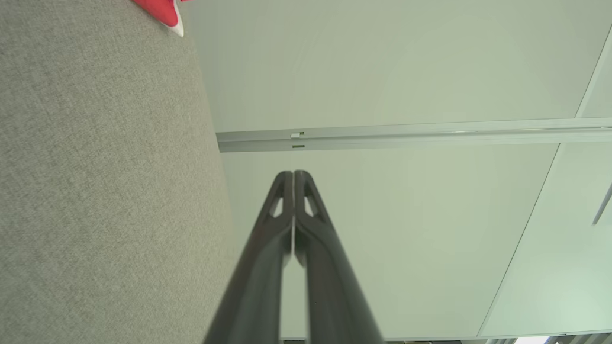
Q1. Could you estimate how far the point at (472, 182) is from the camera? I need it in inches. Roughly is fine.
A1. 30 in

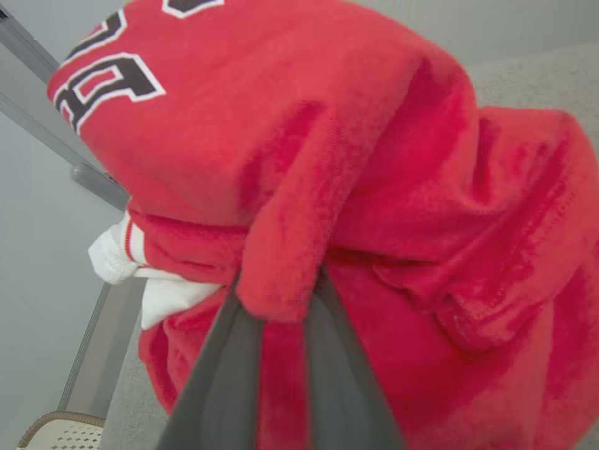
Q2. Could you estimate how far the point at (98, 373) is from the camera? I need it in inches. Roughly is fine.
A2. 19 in

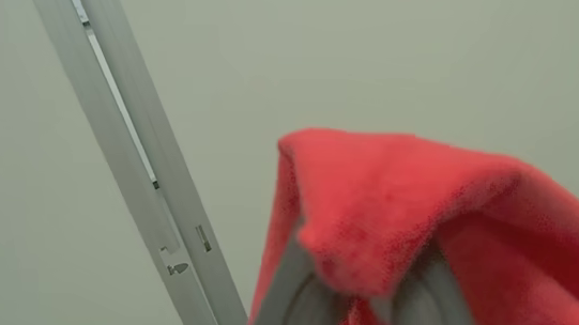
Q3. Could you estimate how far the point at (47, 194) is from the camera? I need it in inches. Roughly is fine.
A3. 18 in

